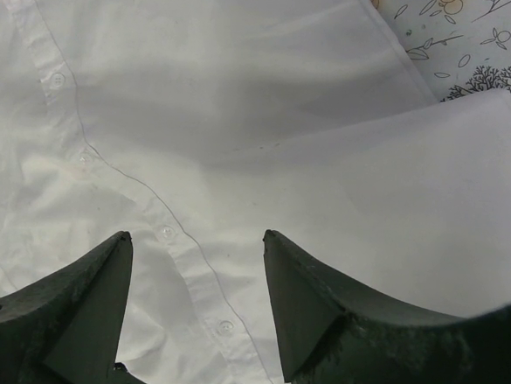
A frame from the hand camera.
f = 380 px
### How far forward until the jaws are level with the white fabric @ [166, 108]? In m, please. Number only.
0.141

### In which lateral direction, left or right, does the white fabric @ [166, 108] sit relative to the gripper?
left

